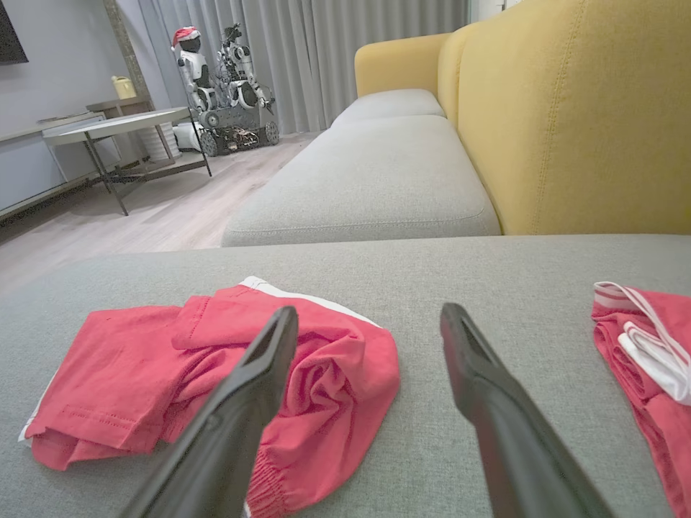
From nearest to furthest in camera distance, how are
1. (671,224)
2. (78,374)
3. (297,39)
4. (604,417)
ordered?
(604,417) → (78,374) → (671,224) → (297,39)

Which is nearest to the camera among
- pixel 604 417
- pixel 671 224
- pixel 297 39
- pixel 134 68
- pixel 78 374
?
pixel 604 417

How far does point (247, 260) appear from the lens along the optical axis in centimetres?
49.6

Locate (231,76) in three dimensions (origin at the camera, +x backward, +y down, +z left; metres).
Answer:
(-3.319, -1.620, 1.013)

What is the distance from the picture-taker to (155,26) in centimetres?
364.3

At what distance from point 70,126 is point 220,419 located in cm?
296.4

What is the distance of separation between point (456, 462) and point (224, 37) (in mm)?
3856

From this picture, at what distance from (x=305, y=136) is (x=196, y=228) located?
2158 millimetres

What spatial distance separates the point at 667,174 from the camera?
475 millimetres

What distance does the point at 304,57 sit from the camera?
11.665 ft

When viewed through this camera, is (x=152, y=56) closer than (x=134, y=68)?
No

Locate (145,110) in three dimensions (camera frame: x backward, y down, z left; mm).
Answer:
(-3057, -1217, 1644)

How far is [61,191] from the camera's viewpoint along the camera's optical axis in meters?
2.325

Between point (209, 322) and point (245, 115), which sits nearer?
point (209, 322)

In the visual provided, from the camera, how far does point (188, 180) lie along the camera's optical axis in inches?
103.04

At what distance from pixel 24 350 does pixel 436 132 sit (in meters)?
1.145

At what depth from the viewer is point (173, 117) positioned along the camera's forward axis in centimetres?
219.0

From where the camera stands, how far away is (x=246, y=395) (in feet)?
0.246

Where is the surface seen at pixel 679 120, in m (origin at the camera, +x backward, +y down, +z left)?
(-0.443, -0.184, -0.439)

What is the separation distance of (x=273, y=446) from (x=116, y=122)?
97.63 inches

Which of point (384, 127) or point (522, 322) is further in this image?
point (384, 127)

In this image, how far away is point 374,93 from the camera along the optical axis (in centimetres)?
269.5

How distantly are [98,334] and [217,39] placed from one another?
13.439 ft
